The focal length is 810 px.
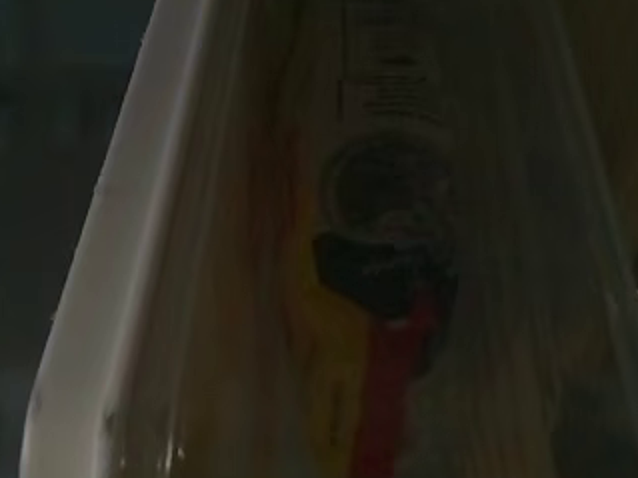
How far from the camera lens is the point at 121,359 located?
2.63 inches

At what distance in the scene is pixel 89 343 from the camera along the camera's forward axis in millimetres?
68

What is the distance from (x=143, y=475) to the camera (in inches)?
2.50

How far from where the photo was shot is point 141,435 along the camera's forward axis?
0.065 m

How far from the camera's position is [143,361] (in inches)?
2.69

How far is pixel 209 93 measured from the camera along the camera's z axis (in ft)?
0.318

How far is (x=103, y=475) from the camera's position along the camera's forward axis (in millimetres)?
61

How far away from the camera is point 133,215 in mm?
79

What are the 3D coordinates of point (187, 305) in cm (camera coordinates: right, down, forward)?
(-1.3, 0.7, 7.9)

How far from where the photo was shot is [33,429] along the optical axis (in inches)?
2.48
